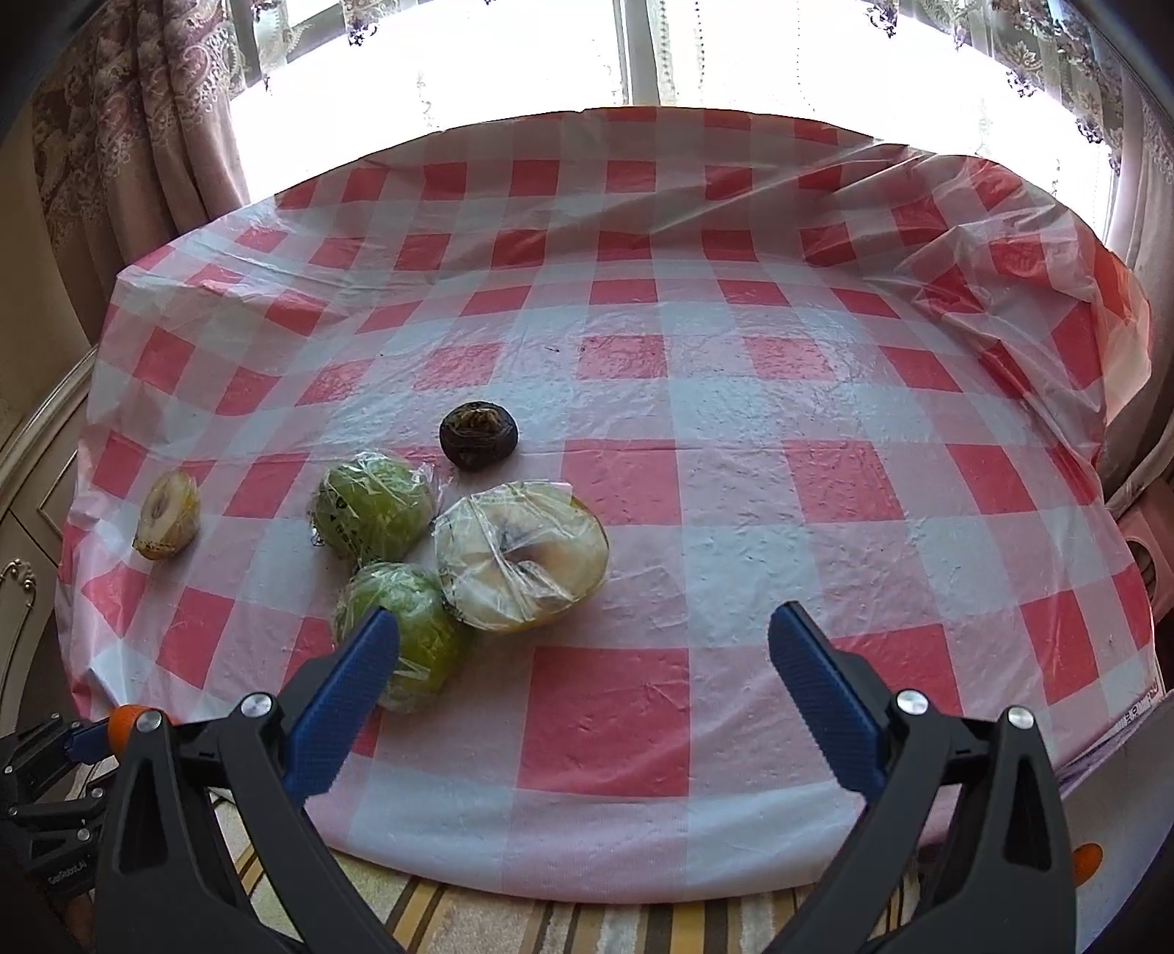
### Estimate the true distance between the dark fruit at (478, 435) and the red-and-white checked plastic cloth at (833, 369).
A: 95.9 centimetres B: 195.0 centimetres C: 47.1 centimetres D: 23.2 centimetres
D

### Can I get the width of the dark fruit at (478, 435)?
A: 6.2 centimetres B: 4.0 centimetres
B

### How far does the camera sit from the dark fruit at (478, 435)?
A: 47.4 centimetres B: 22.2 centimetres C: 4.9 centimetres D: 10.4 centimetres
B

